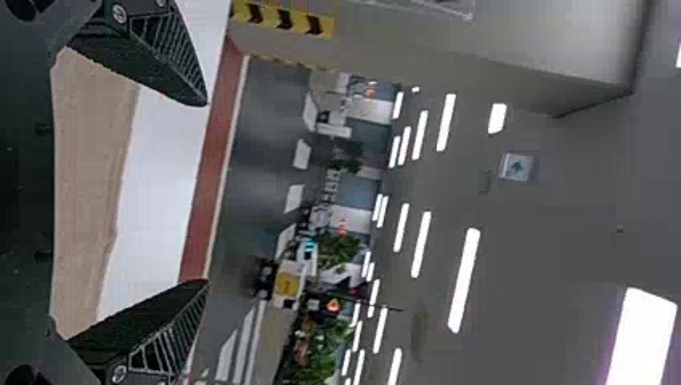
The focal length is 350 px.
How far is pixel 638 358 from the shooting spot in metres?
1.77

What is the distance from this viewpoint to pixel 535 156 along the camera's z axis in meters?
3.14

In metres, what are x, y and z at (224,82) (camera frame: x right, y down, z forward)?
(-0.942, -0.841, 2.693)

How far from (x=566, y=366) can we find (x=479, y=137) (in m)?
3.06

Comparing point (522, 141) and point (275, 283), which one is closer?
point (522, 141)

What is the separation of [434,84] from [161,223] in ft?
8.48

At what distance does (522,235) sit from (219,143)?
275.4 cm

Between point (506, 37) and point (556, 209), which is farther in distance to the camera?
point (556, 209)

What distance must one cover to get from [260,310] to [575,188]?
533.9cm

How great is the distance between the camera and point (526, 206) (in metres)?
3.15

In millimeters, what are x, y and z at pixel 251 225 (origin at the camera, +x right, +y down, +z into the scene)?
(-1197, 437, 4430)

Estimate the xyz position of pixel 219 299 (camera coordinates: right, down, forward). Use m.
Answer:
(-1.338, 1.147, 3.678)

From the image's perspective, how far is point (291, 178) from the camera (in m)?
6.98

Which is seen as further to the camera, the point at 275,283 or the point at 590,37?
the point at 275,283

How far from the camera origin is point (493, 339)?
3274 millimetres

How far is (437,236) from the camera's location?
572.8 cm

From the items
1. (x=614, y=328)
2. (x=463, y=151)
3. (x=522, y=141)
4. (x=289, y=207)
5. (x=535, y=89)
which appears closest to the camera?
(x=614, y=328)

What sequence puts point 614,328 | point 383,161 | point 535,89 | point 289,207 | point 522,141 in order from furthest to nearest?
point 383,161 → point 289,207 → point 522,141 → point 535,89 → point 614,328

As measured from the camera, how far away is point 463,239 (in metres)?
4.54

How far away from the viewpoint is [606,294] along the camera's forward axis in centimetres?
207.1

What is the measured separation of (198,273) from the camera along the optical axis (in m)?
2.93

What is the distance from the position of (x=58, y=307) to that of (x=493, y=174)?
13.721 ft

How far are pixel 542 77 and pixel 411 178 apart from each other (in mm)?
6691
